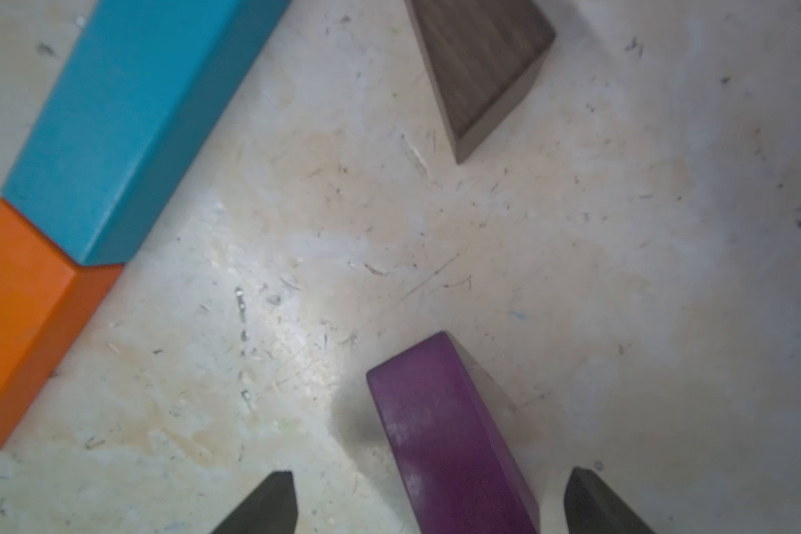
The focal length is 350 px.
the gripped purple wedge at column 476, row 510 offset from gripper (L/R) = right 1.1 cm
